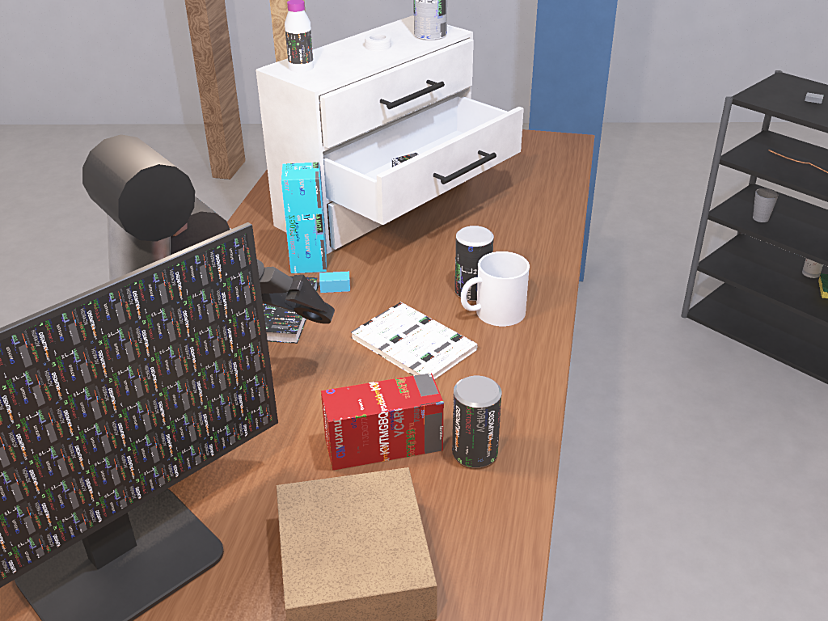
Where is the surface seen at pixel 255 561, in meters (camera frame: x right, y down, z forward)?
(-0.203, 0.320, 1.136)

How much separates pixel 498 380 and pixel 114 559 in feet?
2.055

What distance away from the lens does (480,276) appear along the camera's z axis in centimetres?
151.3

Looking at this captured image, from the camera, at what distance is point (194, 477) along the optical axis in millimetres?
1257

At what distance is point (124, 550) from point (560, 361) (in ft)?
2.380

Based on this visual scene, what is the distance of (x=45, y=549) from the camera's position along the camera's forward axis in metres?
1.030

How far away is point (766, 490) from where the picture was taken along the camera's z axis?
244.8 cm

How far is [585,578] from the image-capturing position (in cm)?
221.5

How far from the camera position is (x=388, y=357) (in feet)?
4.805

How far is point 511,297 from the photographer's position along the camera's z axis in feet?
4.943

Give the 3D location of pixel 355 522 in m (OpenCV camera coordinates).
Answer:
(-0.073, 0.263, 1.105)

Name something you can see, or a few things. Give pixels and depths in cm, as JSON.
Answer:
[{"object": "monitor", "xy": [127, 428], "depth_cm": 104.0}, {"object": "mug", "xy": [498, 292], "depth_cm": 150.1}]

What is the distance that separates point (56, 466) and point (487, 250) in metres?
0.812

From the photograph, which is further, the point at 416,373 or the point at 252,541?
the point at 416,373

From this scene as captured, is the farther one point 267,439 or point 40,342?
point 267,439

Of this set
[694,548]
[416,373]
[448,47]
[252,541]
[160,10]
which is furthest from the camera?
[160,10]

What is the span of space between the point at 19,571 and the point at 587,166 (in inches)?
57.55

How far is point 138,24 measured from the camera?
419.3 cm
